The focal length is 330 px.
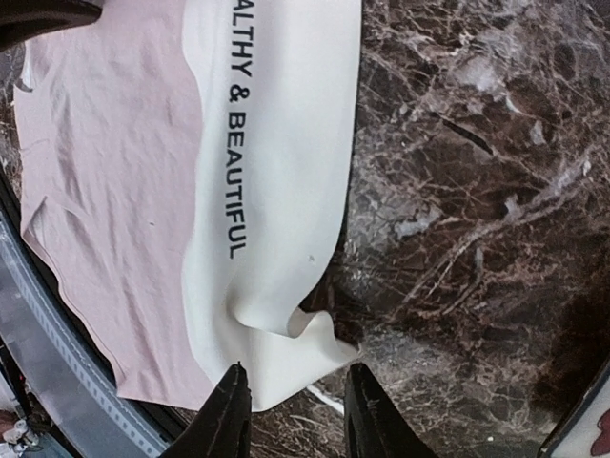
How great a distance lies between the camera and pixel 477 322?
0.313 ft

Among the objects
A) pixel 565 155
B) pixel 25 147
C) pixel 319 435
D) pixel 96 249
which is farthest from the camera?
pixel 25 147

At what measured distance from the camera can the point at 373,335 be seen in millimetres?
113

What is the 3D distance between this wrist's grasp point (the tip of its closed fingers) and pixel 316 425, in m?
0.062

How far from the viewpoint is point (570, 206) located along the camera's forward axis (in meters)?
0.074

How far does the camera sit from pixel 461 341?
3.91 inches

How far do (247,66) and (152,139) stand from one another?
60 millimetres

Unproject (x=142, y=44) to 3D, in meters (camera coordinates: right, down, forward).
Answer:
(-0.070, -0.084, 0.121)

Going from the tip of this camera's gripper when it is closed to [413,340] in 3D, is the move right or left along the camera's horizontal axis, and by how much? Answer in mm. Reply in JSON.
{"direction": "right", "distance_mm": 41}

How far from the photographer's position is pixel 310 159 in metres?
0.103

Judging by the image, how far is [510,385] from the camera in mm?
94

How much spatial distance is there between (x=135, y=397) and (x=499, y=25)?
299 mm

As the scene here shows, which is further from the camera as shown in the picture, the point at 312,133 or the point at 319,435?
the point at 319,435

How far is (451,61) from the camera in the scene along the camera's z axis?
0.079m

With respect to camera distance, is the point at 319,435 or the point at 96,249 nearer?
the point at 319,435

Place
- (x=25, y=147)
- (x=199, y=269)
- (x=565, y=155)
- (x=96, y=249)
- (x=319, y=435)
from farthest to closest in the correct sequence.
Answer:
(x=25, y=147) → (x=96, y=249) → (x=319, y=435) → (x=199, y=269) → (x=565, y=155)

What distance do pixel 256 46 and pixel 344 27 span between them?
0.094 feet

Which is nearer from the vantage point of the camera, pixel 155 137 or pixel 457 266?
pixel 457 266

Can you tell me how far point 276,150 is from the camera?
0.104 m

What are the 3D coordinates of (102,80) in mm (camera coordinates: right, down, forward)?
(-100, -77, 137)

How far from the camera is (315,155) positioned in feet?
0.336

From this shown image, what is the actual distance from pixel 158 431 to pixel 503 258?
268 mm

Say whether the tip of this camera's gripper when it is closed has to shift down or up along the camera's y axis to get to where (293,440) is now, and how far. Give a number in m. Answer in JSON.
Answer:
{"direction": "down", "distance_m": 0.060}

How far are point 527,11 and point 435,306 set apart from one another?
0.325ft

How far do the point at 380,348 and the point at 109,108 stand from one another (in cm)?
16.6

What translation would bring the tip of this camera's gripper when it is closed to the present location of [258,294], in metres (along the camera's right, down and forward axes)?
(-0.014, -0.028, 0.024)

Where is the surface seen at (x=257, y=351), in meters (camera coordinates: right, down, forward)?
(-0.016, 0.050, 0.126)
